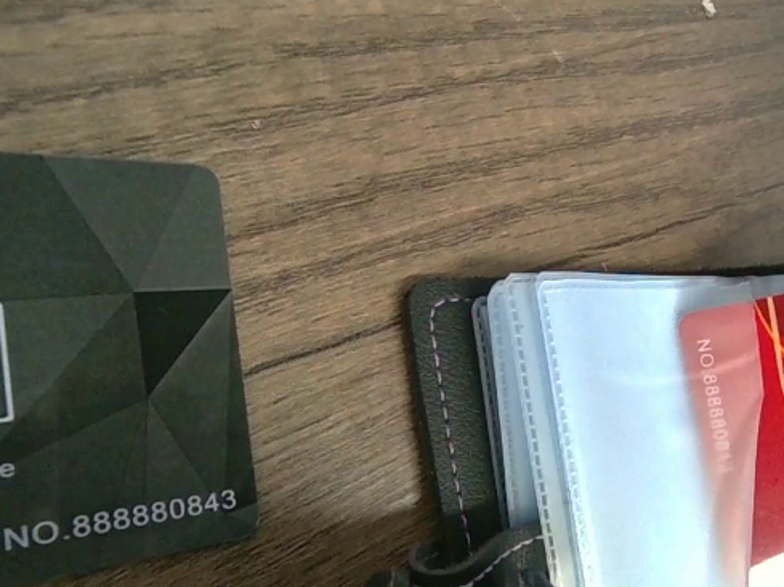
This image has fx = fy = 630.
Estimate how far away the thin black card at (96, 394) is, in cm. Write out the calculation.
Physical size ≈ 5.4 cm
Edge pixels: (96, 159), (96, 571)
Size in the image = 571 − 159 = 412 px
Depth = focal length × physical size ÷ size in the image = 630 × 5.4 ÷ 412 = 8.3 cm
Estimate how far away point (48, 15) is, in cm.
8.4
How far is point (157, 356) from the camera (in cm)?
8.5
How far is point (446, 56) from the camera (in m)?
0.115
